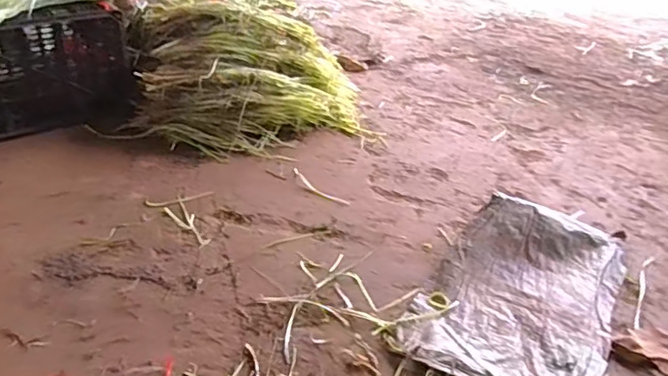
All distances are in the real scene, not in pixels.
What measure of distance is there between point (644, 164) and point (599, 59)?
85.4 centimetres

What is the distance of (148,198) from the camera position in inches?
55.67

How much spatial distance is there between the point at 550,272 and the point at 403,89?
102.8cm

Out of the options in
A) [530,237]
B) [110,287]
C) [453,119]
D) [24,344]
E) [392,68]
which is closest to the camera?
[24,344]

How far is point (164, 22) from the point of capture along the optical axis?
6.027 ft

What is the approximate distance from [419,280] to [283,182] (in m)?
0.50

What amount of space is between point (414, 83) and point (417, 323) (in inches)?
49.70

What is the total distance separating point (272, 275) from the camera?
4.044ft

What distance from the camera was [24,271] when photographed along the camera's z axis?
1.13m

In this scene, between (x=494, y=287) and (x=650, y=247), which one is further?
(x=650, y=247)

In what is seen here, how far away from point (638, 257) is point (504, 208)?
364mm

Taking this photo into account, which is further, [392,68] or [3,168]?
[392,68]

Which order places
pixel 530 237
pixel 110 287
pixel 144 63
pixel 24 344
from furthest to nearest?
pixel 144 63, pixel 530 237, pixel 110 287, pixel 24 344

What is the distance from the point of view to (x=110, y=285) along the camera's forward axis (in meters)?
1.15

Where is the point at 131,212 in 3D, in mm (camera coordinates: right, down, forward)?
(-504, 60, 1360)

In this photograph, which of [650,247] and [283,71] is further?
[283,71]

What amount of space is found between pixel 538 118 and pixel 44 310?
5.514 ft

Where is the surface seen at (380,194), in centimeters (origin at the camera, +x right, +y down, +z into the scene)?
(12.3, 1.9, 151.1)

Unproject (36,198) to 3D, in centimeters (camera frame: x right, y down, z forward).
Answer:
(-72.3, 2.6, 132.1)

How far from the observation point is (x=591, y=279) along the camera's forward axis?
4.278ft

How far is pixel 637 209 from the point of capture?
158.2 cm

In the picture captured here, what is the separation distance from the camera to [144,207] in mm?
1387

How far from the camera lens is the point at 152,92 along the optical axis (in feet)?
5.42
